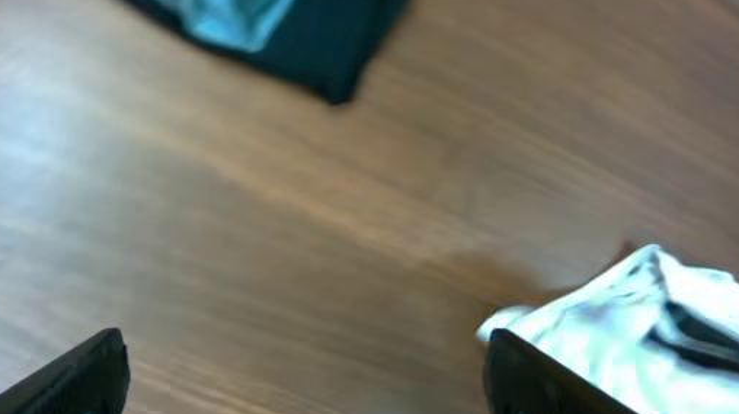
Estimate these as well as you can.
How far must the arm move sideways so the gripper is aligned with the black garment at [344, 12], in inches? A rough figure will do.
1 in right, more or less.
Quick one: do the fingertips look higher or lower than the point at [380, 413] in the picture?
The fingertips are higher in the picture.
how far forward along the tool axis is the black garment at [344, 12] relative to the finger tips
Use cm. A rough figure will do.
About 28 cm.
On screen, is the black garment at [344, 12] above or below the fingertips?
The black garment at [344, 12] appears above the fingertips in the frame.
